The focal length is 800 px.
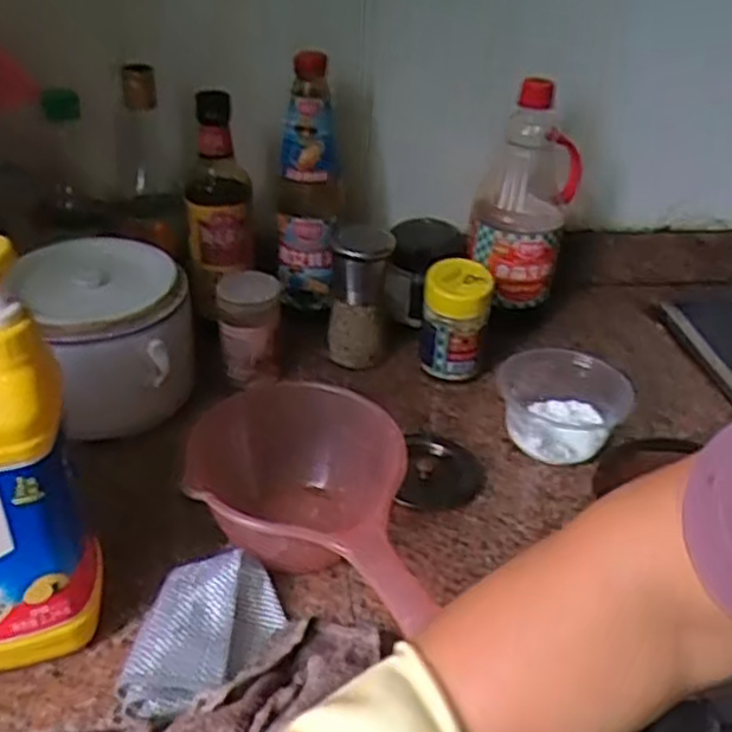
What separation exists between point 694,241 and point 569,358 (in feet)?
1.162

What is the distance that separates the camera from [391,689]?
0.996ft

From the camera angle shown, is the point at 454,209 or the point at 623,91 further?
the point at 454,209

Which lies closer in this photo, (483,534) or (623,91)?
(483,534)

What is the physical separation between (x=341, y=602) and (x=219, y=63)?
0.548 m

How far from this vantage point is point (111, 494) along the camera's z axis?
2.159 feet

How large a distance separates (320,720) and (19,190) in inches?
24.87

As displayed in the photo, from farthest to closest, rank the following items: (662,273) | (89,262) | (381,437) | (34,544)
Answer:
1. (662,273)
2. (89,262)
3. (381,437)
4. (34,544)

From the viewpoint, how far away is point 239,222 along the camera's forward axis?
0.760 metres

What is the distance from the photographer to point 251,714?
18.16 inches

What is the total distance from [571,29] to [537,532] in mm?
386

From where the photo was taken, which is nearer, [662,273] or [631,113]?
[631,113]

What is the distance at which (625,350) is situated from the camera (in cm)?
87.8

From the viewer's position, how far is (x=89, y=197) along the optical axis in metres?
0.820

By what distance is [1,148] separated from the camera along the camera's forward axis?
733 millimetres

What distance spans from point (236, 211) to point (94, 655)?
408mm

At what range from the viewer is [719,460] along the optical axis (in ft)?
0.910

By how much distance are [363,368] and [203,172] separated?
24.7 centimetres

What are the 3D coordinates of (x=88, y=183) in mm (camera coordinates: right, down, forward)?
(-282, -186, 806)

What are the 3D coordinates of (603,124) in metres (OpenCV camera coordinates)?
(0.260, -0.264, 0.873)

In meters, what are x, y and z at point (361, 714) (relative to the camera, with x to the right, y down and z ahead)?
(-0.002, 0.130, 0.300)

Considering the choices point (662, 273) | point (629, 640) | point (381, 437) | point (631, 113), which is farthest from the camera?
point (662, 273)

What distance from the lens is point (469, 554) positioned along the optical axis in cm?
61.8
